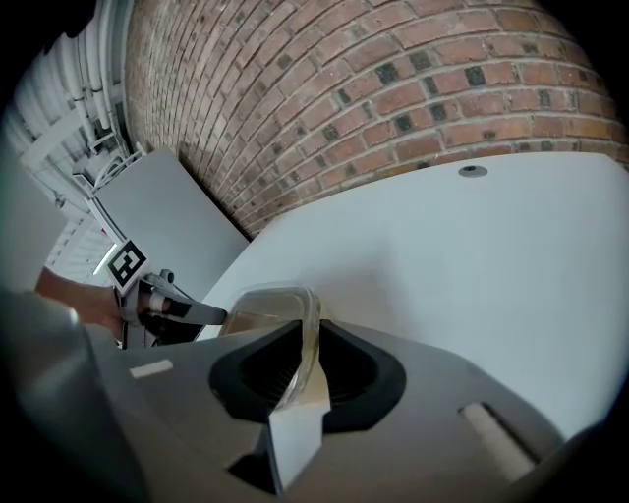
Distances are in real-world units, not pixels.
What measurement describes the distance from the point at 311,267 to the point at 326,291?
0.232ft

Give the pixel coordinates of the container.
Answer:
(271, 307)

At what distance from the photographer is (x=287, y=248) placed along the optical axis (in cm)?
38.5

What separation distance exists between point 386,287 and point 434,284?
0.05m

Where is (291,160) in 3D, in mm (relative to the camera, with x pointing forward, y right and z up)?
(450, -76, 296)

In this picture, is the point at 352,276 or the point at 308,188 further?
the point at 308,188

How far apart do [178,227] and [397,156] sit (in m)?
1.00

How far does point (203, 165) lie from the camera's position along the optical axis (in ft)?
2.17

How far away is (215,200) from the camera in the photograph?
2.897 ft

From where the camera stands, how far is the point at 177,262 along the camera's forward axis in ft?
2.02

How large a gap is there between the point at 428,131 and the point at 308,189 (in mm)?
397

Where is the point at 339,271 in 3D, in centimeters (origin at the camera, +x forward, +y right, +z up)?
(22.3, 3.9, -3.4)

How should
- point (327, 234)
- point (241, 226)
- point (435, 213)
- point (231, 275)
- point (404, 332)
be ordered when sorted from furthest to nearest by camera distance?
point (241, 226)
point (231, 275)
point (327, 234)
point (435, 213)
point (404, 332)

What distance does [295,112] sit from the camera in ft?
1.06

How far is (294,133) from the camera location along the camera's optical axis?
0.37 meters

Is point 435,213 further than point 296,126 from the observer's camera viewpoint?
No

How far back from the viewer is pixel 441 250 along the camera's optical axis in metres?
0.14

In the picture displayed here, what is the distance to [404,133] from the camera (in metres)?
0.26
